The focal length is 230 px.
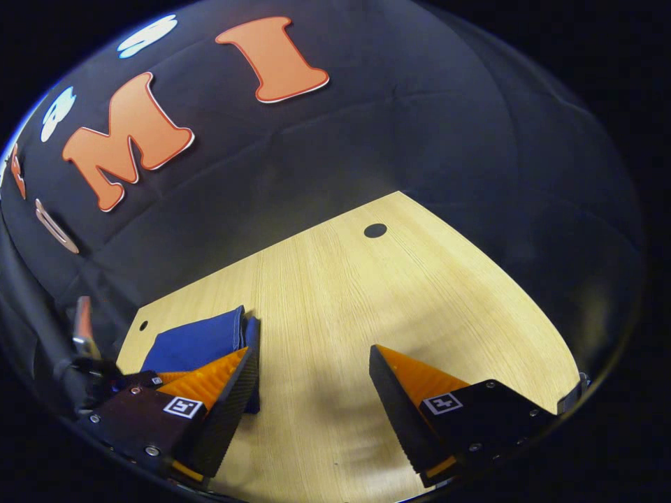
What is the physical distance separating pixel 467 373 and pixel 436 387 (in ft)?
0.622

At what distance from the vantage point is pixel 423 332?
0.277 meters

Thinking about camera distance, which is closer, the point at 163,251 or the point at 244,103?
the point at 244,103

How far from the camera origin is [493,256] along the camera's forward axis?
0.572 m

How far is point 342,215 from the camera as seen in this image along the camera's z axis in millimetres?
616

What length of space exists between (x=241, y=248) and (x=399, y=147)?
0.543 metres

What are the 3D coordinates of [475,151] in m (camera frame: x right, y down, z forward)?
(0.341, -0.266, 0.404)

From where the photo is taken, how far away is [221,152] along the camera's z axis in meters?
0.405

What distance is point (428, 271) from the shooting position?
0.358m

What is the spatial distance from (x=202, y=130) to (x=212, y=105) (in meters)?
0.071

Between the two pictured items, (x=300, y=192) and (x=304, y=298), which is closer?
(x=304, y=298)

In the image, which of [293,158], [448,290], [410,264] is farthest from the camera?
[293,158]

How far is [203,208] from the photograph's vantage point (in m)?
0.488

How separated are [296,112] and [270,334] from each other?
20.32 inches

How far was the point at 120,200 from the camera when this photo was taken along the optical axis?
0.370m

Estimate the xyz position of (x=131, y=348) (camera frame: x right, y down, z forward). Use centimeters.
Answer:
(-72.8, 40.4, 48.1)

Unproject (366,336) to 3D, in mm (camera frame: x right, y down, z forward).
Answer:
(49, 141, 308)

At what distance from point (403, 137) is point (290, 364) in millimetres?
608

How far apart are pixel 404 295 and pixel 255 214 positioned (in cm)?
42.4

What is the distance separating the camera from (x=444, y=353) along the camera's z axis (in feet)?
0.784

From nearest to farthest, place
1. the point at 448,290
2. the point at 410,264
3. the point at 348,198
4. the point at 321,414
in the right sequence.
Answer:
the point at 321,414, the point at 448,290, the point at 410,264, the point at 348,198

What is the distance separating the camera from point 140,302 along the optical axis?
25.61 inches

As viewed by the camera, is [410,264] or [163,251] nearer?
[410,264]
